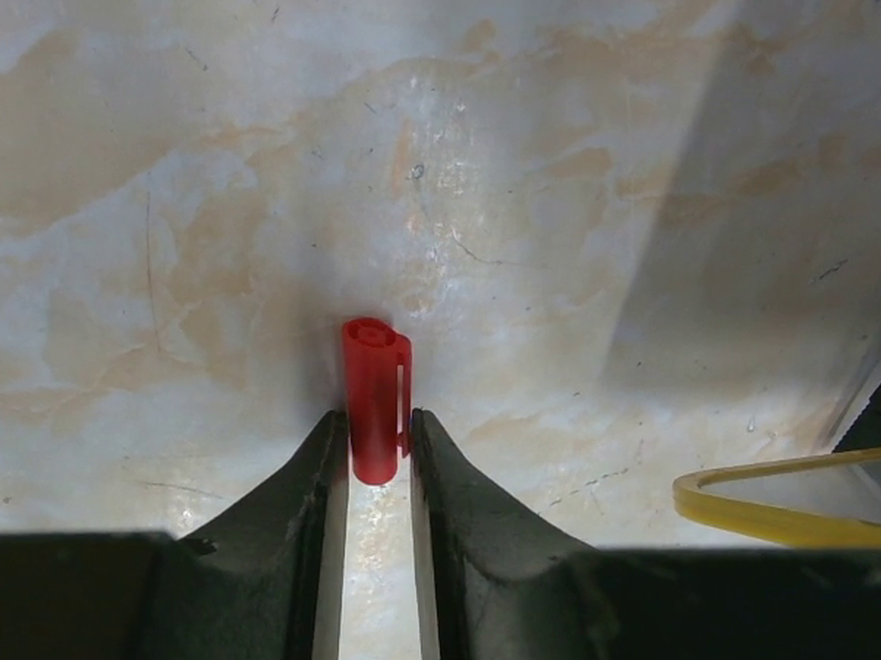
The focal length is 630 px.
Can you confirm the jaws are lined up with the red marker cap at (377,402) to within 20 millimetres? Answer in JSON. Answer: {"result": true}
